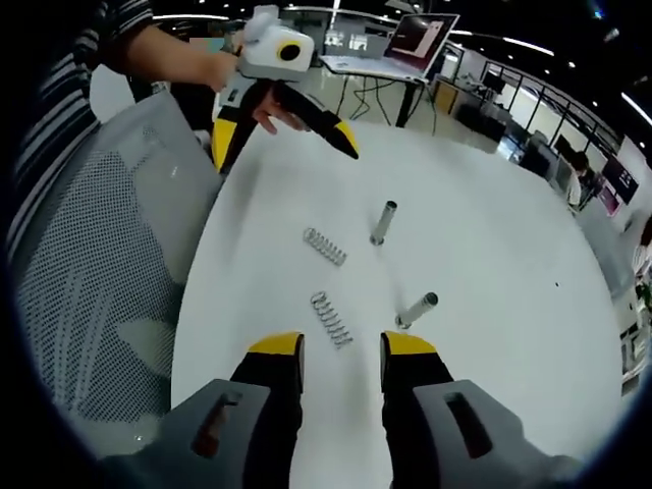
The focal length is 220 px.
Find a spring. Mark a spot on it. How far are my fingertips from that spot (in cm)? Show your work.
Where the fingertips would meet: at (341, 339), depth: about 12.5 cm
Spring: at (313, 236), depth: about 23.8 cm
Ahead = object depth - fingertip depth = 23.8 - 12.5 = 11.3 cm
Right of the fingertips: about -2.8 cm
Down from the fingertips: about -6.7 cm
Straight-line distance = sqrt(ahead^2 + right^2 + down^2) = sqrt(11.3^2 + (-2.8)^2 + (-6.7)^2) = 13.4 cm
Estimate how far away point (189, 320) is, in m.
0.159
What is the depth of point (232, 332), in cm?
16.2
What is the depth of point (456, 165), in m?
0.430
